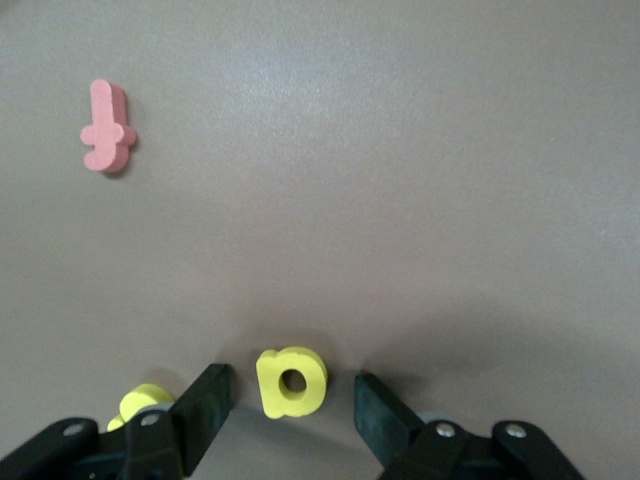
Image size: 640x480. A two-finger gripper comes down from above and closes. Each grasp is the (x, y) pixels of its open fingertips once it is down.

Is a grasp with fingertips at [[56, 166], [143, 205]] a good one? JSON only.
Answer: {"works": false, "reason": "slips"}

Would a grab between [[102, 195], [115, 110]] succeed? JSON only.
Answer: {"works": false, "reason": "finger_hits_object"}

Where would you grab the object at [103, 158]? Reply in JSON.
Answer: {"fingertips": [[69, 116], [160, 147]]}

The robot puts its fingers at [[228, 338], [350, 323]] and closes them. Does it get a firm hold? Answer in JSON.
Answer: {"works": false, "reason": "slips"}

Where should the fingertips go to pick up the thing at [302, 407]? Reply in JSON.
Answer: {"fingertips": [[236, 385], [357, 371]]}

